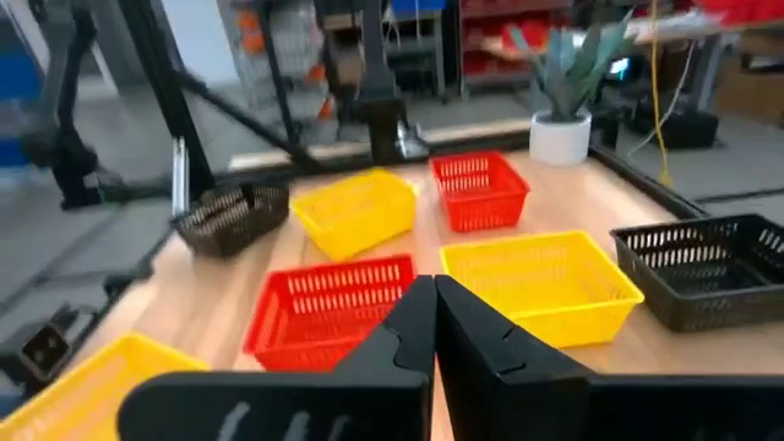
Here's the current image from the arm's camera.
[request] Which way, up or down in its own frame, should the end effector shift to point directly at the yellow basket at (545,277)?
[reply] Down
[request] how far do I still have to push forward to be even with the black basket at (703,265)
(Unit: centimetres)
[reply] 26.4 centimetres
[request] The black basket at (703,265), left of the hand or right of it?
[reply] Right
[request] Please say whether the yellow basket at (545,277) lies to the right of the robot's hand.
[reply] Yes
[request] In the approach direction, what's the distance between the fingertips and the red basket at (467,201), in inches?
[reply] 15.1 inches
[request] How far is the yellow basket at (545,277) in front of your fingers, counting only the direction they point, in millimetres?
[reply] 267 millimetres
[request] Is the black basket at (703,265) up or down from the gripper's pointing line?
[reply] Down
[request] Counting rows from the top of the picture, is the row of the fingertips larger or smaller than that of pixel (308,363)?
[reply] Smaller
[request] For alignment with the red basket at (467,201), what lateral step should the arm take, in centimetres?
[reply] 7.8 centimetres right
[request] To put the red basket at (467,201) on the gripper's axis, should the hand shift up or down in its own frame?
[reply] Down
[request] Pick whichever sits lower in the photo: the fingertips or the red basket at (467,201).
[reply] The fingertips
